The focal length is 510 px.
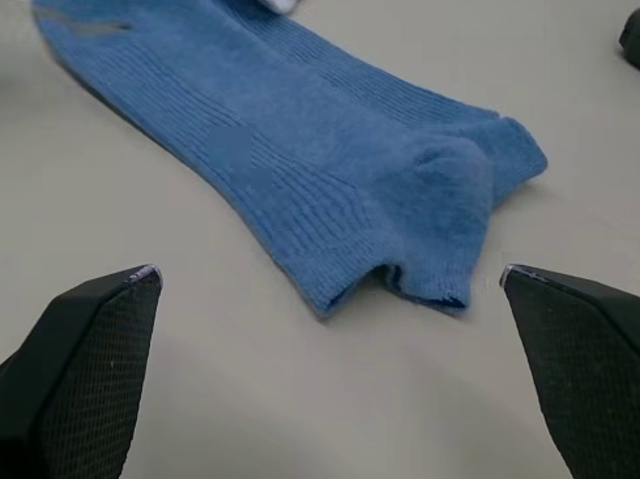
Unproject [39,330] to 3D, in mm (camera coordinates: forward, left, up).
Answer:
(66, 38, -12)

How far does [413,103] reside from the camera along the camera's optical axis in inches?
9.68

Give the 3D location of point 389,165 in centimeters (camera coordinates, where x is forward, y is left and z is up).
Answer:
(18.8, -2.5, 2.7)

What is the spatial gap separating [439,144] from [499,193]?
35 mm

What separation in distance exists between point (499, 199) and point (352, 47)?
5.33 inches

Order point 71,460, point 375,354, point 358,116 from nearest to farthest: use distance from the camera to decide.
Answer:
point 71,460
point 375,354
point 358,116

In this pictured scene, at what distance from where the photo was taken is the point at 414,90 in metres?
0.25

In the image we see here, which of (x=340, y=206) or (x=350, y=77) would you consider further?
(x=350, y=77)

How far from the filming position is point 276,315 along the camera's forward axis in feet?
0.53

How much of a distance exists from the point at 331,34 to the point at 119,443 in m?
0.27

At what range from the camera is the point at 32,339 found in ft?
0.21

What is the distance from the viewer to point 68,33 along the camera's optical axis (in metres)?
0.22

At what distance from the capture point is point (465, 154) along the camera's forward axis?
0.19 metres

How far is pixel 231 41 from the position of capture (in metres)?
0.24

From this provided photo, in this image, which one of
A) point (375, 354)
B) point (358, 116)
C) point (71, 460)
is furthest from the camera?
point (358, 116)

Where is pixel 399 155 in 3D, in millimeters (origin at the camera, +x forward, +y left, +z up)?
(191, -29, 31)

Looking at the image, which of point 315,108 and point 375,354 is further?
point 315,108

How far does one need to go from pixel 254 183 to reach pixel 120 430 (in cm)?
11.8

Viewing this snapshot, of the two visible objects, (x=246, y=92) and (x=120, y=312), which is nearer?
(x=120, y=312)

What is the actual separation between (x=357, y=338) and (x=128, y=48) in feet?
0.55

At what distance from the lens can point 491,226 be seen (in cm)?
20.9

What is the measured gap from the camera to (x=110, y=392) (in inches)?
2.88

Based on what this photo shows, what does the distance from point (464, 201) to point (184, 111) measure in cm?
11.7
